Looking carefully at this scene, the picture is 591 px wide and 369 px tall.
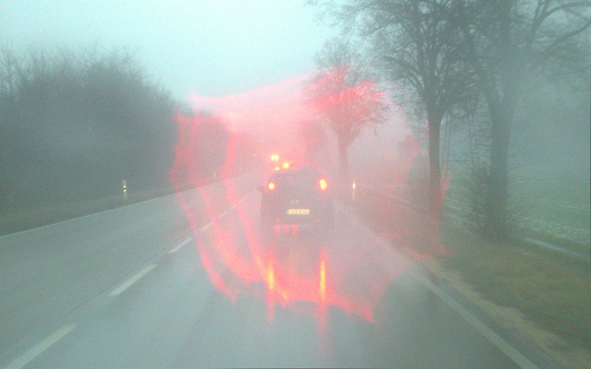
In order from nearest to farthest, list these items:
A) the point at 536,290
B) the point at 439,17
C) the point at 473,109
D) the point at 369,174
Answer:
the point at 536,290 < the point at 439,17 < the point at 473,109 < the point at 369,174

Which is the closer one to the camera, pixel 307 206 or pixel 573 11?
pixel 307 206

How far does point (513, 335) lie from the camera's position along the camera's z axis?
9.41m

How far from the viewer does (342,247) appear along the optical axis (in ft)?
73.9

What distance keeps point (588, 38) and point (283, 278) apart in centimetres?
946

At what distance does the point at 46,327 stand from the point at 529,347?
4.48 metres

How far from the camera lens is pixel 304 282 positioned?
885 inches

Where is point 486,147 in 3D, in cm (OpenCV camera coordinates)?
(511, -87, 2788)

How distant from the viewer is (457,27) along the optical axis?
27.0 m

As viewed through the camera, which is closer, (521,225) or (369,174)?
(521,225)

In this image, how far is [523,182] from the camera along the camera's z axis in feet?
90.1

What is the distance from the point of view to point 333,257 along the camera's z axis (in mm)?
22414

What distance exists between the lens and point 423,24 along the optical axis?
27.3 meters

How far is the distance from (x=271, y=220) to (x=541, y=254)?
587 centimetres

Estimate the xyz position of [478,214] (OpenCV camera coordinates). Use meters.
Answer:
(4.84, 0.86, 27.54)

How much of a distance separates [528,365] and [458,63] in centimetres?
2094

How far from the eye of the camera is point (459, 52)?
28.4 metres

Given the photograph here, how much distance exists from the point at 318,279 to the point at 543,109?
6.21 m

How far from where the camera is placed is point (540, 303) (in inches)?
459

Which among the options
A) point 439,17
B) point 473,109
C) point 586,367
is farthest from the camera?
point 473,109

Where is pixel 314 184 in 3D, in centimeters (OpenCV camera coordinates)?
(45, 8, 2253)

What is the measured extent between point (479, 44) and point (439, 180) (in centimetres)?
1221

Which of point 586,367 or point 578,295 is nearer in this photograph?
point 586,367
